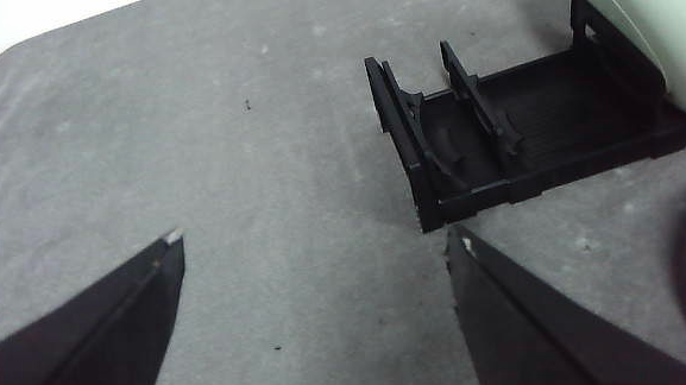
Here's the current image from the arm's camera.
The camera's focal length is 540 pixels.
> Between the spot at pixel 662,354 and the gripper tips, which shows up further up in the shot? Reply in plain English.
In the shot, the gripper tips appear further up.
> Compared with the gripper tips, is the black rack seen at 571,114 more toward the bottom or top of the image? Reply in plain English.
The black rack seen at 571,114 is closer to the top edge than the gripper tips.
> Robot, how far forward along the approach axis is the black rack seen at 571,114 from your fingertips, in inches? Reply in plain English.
Looking down the gripper's axis, the fingertips are behind the black rack seen at 571,114 by 11.7 in.
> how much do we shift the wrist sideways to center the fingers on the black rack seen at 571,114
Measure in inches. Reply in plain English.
Lining my fingers up with the black rack seen at 571,114 takes a sideways move of 7.9 in right.
